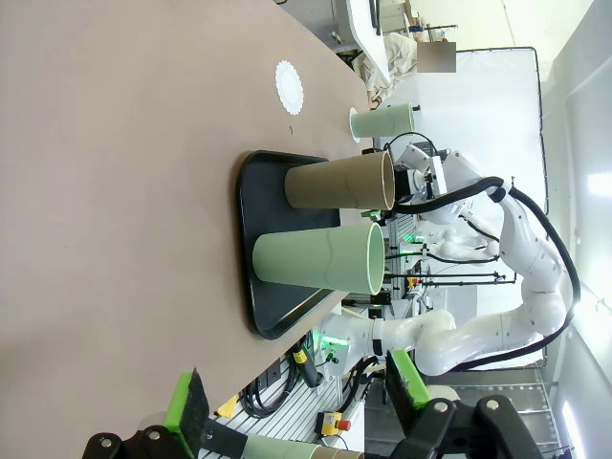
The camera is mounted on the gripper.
Under 0.49 m from the camera, the point at (307, 133)? Return a boolean.
False
Under 0.5 m from the camera, the point at (82, 353)? Return a boolean.
True
Under 0.7 m from the camera, the point at (273, 231)? Return a boolean.
True
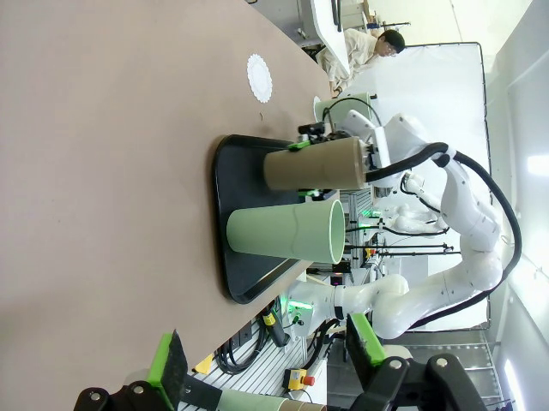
Under 0.14 m from the camera, the point at (30, 245)? Return a boolean.
False
Under 5.4 m from the camera, the point at (466, 75)? Return a boolean.
True
Under 0.06 m from the camera, the point at (165, 385)? Return a boolean.
False
